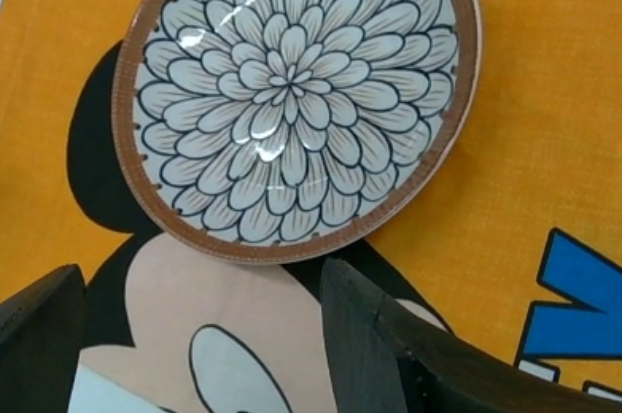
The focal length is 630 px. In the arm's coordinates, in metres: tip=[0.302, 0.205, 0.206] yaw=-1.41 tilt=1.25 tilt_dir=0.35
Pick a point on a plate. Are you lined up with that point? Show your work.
Plate: pixel (296, 72)
Where the gripper would land if lowered straight down: (401, 338)
Error right in the image ≈ -0.038 m
Error up in the image ≈ 0.145 m
Image right, in the arm's axes = (cos(yaw), sin(yaw)) = (cos(-1.41), sin(-1.41)) = (0.160, -0.987)
Image up, in the arm's axes = (-sin(yaw), cos(yaw)) = (0.987, 0.160)
Move = error right · image right + error up · image up = -0.038 · (0.160, -0.987) + 0.145 · (0.987, 0.160) = (0.137, 0.061) m
New position = tip + move = (0.302, 0.205) + (0.137, 0.061) = (0.439, 0.266) m
Distance to move = √(0.137² + 0.061²) = 0.150 m
Lined up (within 0.02 m)? 0.150 ≥ 0.02, so no
